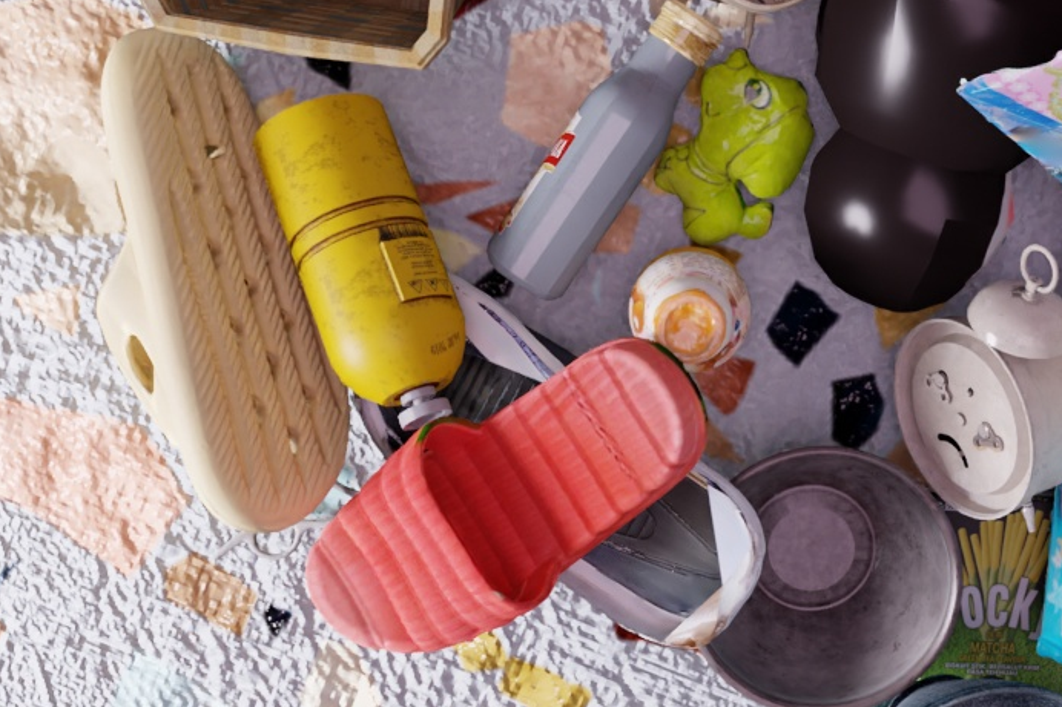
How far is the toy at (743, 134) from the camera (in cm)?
74.3
